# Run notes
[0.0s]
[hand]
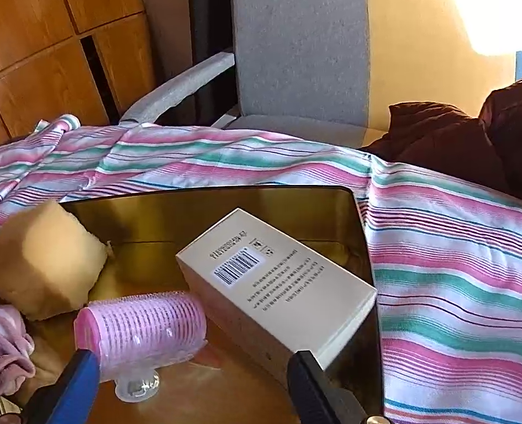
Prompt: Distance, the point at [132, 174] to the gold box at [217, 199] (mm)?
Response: 186 millimeters

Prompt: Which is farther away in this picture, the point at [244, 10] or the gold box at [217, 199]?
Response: the point at [244, 10]

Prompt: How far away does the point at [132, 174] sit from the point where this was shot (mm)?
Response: 387 millimeters

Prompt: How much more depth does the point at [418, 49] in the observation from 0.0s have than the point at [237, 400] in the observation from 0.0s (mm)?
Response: 530 millimeters

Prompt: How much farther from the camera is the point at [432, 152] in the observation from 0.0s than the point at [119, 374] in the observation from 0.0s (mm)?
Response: 270 millimeters

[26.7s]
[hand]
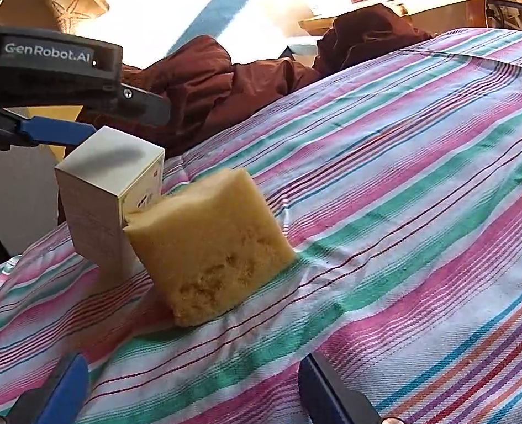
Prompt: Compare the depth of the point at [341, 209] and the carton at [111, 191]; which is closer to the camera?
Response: the carton at [111, 191]

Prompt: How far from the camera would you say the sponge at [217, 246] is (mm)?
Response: 154 millimeters

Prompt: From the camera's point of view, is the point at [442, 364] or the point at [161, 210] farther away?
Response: the point at [161, 210]

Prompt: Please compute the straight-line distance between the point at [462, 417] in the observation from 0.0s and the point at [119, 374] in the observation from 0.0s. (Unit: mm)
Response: 195 millimeters

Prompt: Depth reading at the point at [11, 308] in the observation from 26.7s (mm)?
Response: 279 millimeters

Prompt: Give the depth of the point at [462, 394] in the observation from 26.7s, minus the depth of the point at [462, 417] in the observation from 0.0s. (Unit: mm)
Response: -61 millimeters

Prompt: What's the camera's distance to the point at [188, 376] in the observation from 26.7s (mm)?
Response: 141 millimeters

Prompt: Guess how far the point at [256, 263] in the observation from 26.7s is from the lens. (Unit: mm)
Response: 166 millimeters

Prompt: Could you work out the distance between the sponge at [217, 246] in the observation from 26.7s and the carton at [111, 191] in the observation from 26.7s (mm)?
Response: 71 millimeters

